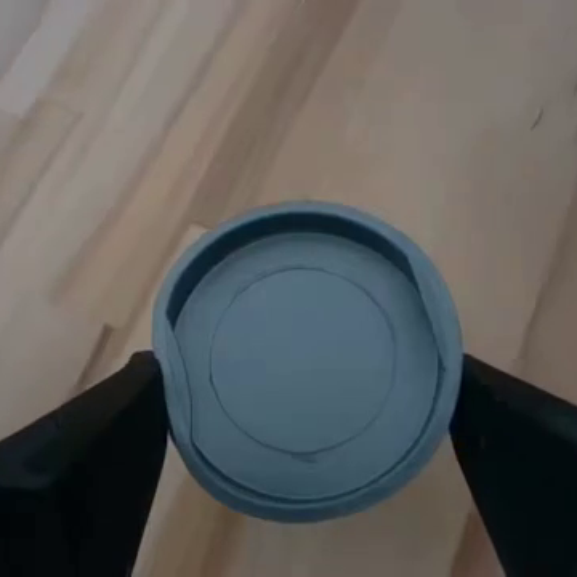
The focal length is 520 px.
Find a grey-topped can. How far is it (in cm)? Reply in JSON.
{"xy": [306, 335], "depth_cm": 11.0}
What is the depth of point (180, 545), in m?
0.18
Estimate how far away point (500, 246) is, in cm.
20.3
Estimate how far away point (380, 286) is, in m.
0.11
